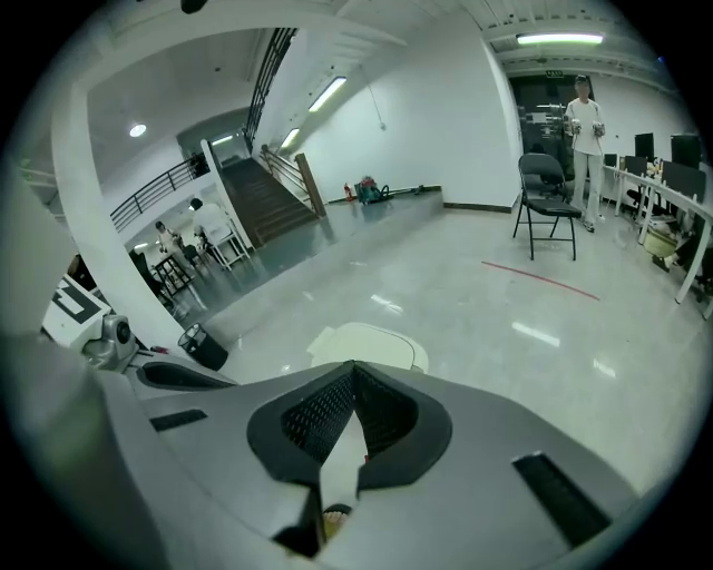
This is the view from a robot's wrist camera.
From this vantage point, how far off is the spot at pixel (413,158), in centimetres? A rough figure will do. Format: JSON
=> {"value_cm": 227}
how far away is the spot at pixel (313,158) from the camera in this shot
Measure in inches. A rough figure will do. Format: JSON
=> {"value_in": 164}
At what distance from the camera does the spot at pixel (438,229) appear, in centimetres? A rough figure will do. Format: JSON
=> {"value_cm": 178}
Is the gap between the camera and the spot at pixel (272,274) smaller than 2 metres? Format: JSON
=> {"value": true}
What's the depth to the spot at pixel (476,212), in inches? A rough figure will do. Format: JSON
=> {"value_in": 77}
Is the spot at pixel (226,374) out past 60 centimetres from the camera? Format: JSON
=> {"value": true}
